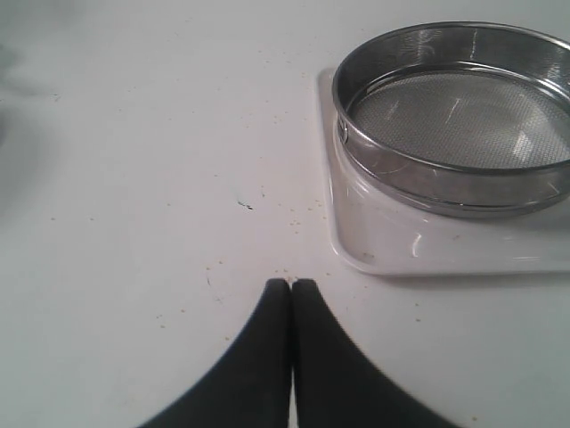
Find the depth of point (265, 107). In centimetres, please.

42.0 cm

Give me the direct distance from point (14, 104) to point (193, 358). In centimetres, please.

34.7 cm

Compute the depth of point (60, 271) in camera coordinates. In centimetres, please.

28.9 cm

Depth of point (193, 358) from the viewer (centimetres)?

24.2 cm

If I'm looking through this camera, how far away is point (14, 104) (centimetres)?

44.3 cm

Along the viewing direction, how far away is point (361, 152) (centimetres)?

31.9 cm

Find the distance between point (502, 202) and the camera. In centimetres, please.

28.6 cm

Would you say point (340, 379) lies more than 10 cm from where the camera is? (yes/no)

No

